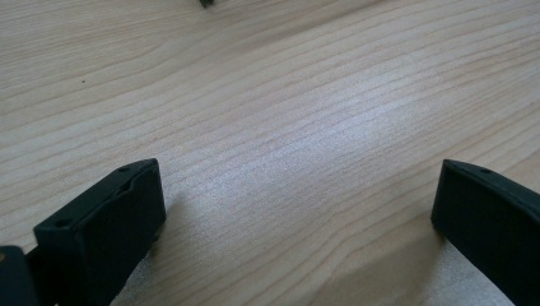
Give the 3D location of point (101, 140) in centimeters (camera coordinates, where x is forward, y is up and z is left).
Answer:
(11.0, 0.5, 6.8)

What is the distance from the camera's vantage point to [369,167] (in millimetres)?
106

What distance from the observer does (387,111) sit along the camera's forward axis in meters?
0.12

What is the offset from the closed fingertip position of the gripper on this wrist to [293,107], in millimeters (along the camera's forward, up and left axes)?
(4, 27, 0)

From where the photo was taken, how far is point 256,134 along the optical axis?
112mm

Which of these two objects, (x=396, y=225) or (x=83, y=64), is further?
(x=83, y=64)

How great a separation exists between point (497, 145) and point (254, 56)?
10.9 cm

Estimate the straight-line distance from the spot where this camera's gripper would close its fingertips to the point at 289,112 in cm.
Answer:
2.5

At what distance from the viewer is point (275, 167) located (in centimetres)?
10.5

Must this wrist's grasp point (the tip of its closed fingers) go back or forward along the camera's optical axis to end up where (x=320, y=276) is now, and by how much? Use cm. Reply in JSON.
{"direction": "back", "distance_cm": 2.5}

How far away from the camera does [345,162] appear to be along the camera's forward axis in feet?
0.35

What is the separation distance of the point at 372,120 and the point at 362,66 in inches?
1.16

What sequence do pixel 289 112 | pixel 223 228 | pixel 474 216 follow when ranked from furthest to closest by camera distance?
pixel 289 112, pixel 223 228, pixel 474 216

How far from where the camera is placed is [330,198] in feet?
0.33

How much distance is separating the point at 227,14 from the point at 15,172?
11.6 cm

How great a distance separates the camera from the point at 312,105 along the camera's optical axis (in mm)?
118

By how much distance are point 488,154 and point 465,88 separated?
33 millimetres

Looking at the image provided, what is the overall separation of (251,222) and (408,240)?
0.05m

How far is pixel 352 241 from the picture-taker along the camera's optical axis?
0.09 meters

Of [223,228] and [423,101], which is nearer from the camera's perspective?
[223,228]

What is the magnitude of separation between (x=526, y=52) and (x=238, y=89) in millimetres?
139

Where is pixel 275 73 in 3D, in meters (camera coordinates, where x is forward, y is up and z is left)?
(0.126, 0.036, -0.003)

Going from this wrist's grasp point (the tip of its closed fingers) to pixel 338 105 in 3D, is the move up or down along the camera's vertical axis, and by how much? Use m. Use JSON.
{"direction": "up", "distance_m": 0.028}

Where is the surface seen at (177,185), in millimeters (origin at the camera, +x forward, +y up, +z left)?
(102, -12, 34)

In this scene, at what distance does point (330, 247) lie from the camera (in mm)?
93

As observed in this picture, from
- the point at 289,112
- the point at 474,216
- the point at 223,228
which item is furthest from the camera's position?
the point at 289,112

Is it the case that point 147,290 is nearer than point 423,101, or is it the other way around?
point 147,290
